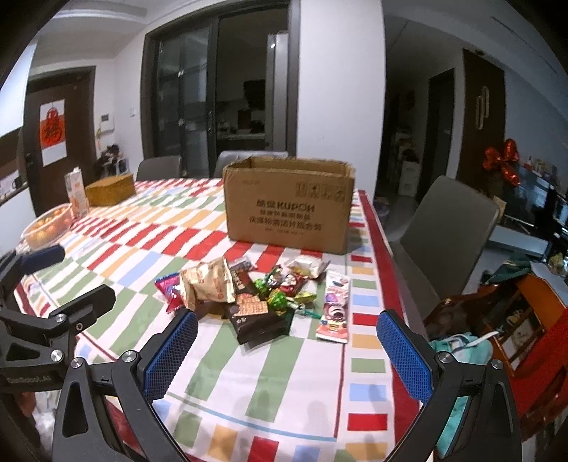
How do the point at (152, 89) and the point at (441, 93) compare, which is closer to the camera?
The point at (152, 89)
The point at (417, 82) and the point at (378, 410): which of them is farther from the lens?
The point at (417, 82)
Compute the depth of the point at (133, 107) in camera coordinates. Measure in m.
1.5 m
Find the depth of the point at (187, 177). Measure in m.
1.9 m
